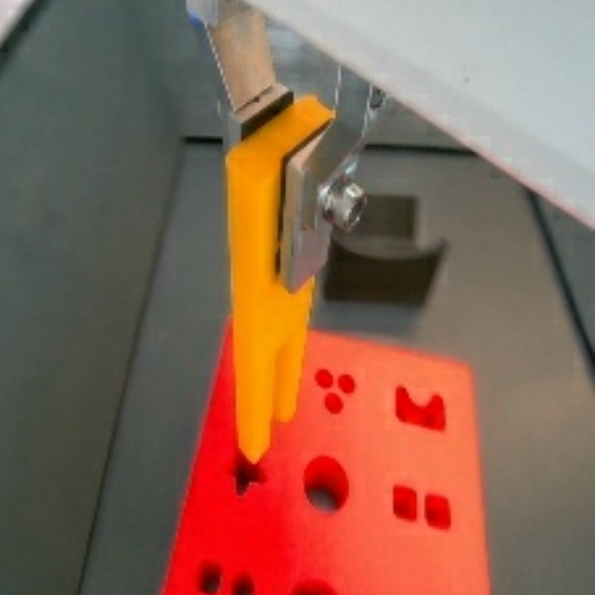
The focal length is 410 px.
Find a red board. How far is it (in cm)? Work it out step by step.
Pixel: (389, 554)
Edge pixels: (187, 496), (480, 496)
Size in pixels = 480 − 187 = 293 px
Physical size ≈ 23.2 cm
Depth = focal length × physical size / size in pixels = 410 × 23.2 / 293 = 32.5 cm
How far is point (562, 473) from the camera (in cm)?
38.0
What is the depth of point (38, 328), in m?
0.370
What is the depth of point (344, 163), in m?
0.106
